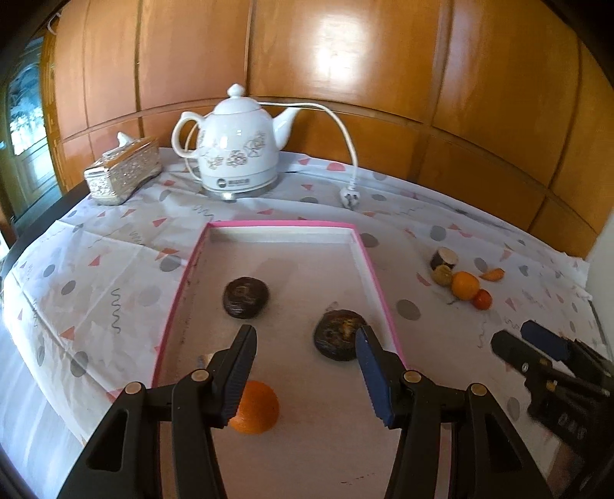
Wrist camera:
Looking through the camera, point (195, 280) is about 23 cm away.
The camera is separated from point (110, 198) by 35 cm.
The range from the camera to point (310, 363) is 19 cm.
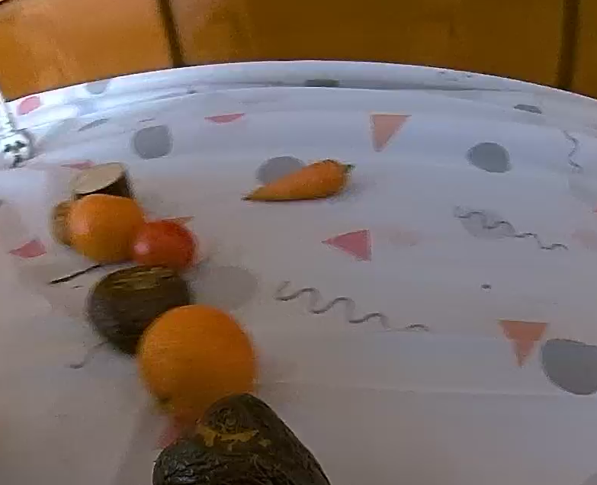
Looking through the camera, point (511, 379) is about 16 cm away.
The camera is separated from point (168, 184) by 30 cm.
The range from the camera to point (395, 197) is 27 cm.
